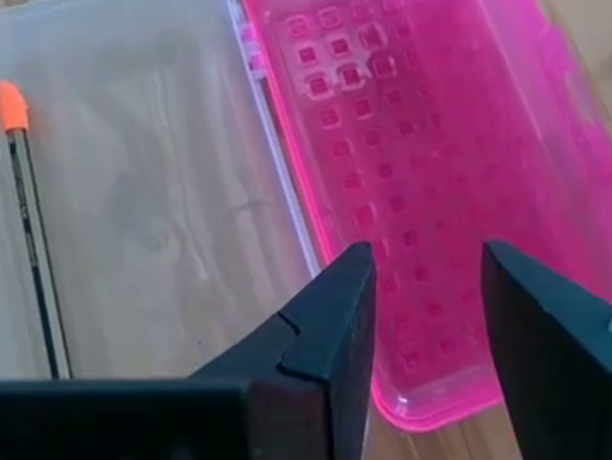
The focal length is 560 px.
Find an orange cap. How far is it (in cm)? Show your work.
Pixel: (9, 98)
Opposite edges: (9, 83), (14, 129)
Span in the image = sqrt((14 - 9)^2 + (129 - 83)^2) = 46 px
True span: about 2.2 cm
Depth = focal length * true span / span in the image = 560 * 2.2 / 46 = 26.8 cm
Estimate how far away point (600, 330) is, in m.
0.069
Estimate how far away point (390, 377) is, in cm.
24.4
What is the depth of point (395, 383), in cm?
24.3
